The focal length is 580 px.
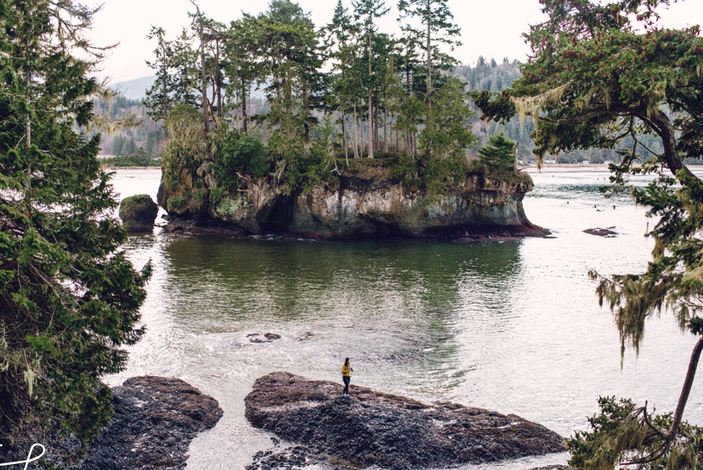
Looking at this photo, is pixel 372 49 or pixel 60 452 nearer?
pixel 60 452

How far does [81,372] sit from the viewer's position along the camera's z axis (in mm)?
12890

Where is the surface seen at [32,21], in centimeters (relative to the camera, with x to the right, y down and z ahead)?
(-721, -483, 1324)

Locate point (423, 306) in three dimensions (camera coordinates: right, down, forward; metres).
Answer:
(3.91, 3.89, 31.65)

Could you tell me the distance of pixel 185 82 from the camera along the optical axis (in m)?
57.9

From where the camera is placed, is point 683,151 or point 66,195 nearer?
point 683,151

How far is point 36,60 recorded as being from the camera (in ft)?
43.1

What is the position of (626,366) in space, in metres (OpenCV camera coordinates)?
(11.10, 5.33, 23.58)

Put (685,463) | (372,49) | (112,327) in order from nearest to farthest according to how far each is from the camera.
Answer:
(685,463)
(112,327)
(372,49)

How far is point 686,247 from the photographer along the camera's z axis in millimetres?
9174

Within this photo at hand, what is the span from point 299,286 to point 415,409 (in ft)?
61.2

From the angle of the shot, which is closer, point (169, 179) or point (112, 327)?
point (112, 327)

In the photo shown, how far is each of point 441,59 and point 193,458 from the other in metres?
48.0

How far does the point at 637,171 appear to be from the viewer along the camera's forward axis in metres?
11.9

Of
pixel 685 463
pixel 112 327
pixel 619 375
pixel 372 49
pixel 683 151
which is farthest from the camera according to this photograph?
pixel 372 49

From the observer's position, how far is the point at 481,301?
3309 centimetres

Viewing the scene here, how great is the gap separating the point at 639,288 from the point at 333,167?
45092mm

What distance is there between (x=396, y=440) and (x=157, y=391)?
27.4 ft

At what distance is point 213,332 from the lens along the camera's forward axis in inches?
1048

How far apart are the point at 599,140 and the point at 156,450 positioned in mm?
13546

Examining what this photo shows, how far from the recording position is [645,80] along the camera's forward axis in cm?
941

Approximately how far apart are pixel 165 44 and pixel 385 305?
137ft

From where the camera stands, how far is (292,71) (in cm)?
5389
